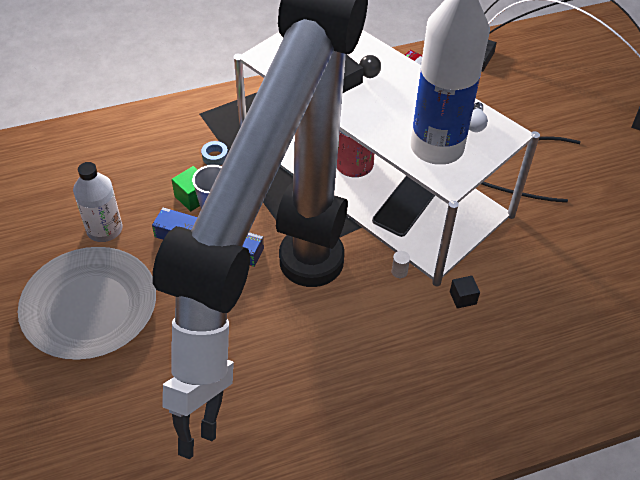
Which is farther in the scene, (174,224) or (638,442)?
(638,442)

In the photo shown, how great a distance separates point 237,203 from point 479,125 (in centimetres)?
50.3

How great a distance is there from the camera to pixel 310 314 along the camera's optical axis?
1.388 m

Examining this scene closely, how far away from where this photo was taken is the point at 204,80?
2.676m

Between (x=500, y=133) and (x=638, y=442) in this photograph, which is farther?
(x=638, y=442)

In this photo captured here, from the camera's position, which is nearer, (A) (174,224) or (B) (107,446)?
(B) (107,446)

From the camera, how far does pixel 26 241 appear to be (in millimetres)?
1474

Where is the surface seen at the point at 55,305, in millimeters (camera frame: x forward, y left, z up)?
(1385, 439, -109)

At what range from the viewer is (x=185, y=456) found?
1.096 metres

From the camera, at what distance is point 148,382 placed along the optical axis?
130.3cm

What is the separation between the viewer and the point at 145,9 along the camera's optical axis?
2.903 metres

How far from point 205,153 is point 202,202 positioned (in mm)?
168

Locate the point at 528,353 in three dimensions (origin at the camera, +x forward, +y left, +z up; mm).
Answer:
(1347, -337, -183)

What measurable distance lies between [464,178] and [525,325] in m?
0.275

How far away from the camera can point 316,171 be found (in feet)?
4.076

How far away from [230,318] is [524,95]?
31.55 inches

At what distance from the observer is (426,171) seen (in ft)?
4.307
